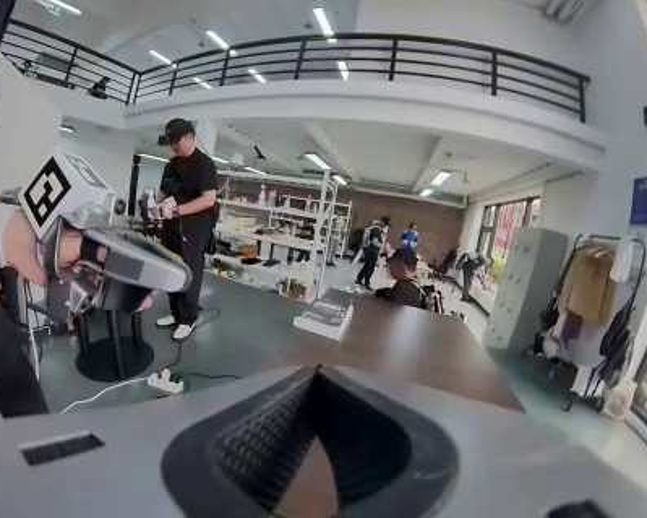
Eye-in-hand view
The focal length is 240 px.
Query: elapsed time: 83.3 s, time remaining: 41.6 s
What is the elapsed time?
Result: 83.3 s
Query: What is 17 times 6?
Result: 102
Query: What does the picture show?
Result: A wide-angle view of a bright indoor workspace with several people, white shelves, a brown table, grey lockers and a clothes rack beneath a railed upper level.
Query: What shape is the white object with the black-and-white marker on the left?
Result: It is shaped like a cube.
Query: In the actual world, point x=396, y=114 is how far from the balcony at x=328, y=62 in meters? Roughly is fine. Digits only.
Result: 1.4
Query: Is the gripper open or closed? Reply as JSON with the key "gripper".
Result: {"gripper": "open"}
